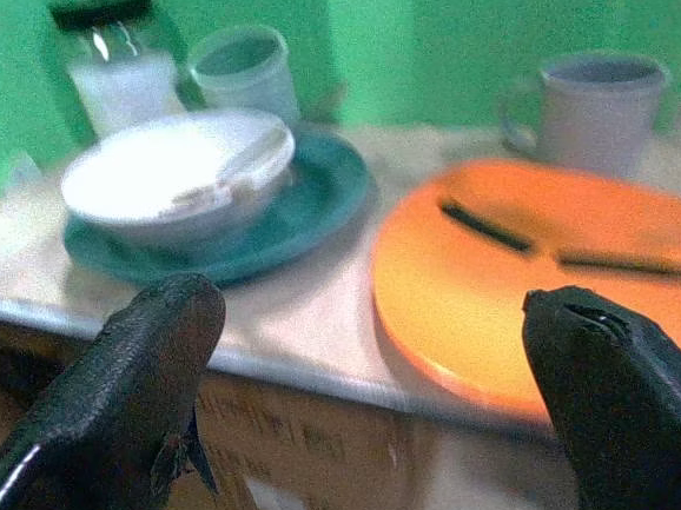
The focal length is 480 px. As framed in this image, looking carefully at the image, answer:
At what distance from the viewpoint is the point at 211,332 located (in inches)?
3.71

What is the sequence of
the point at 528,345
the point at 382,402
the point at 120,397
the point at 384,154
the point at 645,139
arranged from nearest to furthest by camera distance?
1. the point at 120,397
2. the point at 528,345
3. the point at 382,402
4. the point at 645,139
5. the point at 384,154

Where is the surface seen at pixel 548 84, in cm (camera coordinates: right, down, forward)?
(14.7, -12.1, 33.9)

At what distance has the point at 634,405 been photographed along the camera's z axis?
0.221ft

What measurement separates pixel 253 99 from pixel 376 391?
0.23 meters

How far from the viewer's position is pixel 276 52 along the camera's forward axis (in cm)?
37.5

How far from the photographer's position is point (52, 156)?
48.9cm

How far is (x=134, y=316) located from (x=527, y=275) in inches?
10.09

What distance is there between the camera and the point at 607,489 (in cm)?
7.0

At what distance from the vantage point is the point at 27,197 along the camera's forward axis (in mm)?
452

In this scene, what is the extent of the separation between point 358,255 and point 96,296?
0.589ft

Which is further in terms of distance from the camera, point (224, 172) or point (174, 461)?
point (224, 172)

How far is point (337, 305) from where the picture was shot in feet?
0.94

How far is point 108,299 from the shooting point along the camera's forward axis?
0.31 meters

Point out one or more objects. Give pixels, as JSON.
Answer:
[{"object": "grey mug", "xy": [593, 98]}]

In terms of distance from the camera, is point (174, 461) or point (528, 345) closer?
point (174, 461)

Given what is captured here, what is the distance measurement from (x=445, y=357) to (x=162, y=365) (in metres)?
0.18

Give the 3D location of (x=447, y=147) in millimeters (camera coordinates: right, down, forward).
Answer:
(98, -98, 439)
